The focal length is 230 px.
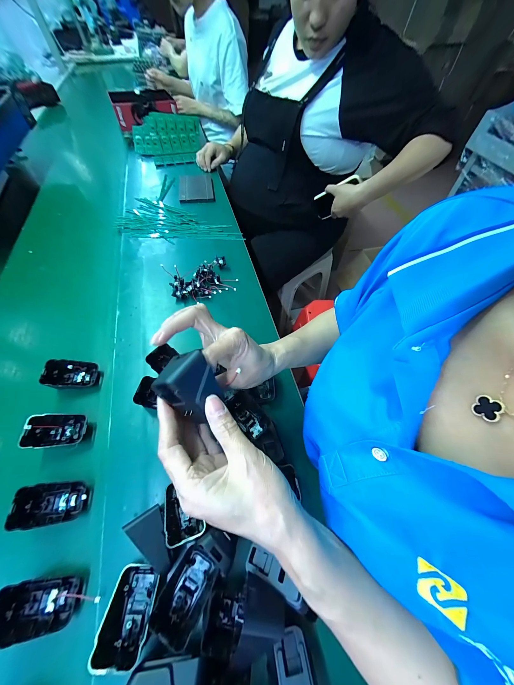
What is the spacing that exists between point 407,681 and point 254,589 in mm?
119

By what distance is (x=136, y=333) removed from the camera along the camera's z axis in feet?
1.425

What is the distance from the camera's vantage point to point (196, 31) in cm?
100.1

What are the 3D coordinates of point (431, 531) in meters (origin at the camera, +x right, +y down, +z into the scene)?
(0.100, 0.109, 0.132)

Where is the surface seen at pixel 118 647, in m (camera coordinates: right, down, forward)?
(-0.130, 0.286, 0.216)

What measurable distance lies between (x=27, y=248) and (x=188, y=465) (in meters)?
0.724

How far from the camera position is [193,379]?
0.198 meters

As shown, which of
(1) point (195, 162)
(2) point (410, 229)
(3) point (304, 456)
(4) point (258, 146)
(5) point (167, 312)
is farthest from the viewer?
(1) point (195, 162)

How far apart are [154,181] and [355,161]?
656 millimetres

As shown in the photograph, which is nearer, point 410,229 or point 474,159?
point 410,229

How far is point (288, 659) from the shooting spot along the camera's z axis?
0.215m

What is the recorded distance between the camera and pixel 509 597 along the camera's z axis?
0.360 ft

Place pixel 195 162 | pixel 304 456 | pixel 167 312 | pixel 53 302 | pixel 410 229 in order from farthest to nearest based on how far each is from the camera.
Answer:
1. pixel 195 162
2. pixel 53 302
3. pixel 167 312
4. pixel 304 456
5. pixel 410 229

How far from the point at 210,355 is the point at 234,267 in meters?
0.378

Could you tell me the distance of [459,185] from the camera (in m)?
1.901

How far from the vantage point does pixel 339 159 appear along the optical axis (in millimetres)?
688

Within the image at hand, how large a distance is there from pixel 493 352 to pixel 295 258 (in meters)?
0.855

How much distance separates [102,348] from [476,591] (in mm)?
894

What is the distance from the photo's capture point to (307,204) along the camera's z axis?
30.10 inches

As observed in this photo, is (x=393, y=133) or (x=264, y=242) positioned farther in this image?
(x=264, y=242)

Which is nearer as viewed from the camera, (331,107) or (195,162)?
(331,107)

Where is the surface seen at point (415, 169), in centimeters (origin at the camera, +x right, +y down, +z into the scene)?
(40.8, -44.6, 59.1)

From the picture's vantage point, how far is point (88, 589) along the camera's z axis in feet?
0.867
